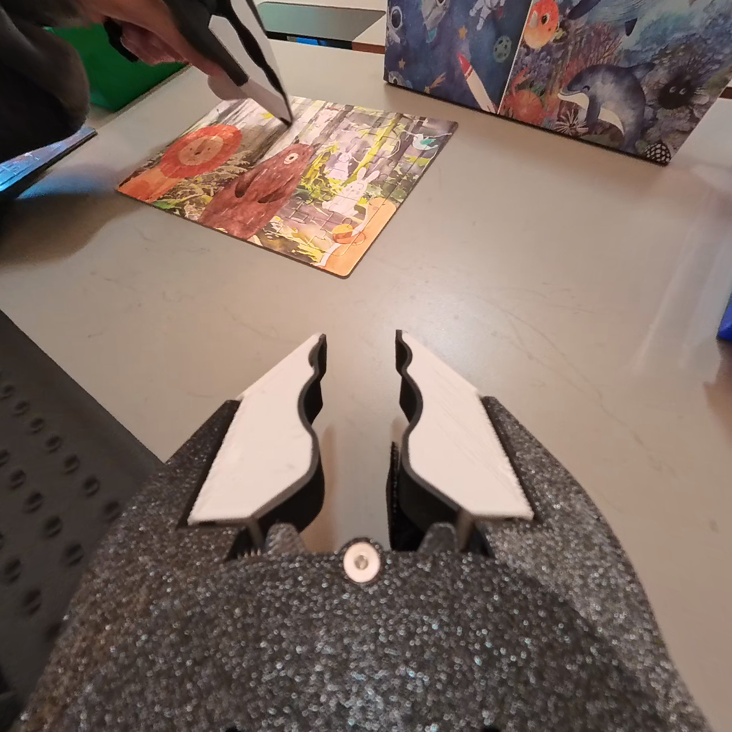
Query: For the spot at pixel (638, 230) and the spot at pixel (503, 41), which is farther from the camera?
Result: spot at pixel (503, 41)
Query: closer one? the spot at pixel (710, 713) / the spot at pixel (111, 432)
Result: spot at pixel (710, 713)
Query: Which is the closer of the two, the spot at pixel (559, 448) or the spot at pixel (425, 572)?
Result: spot at pixel (425, 572)
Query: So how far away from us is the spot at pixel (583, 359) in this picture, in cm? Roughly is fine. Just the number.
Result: 18
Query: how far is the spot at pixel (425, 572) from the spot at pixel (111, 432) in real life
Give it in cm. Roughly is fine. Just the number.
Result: 22
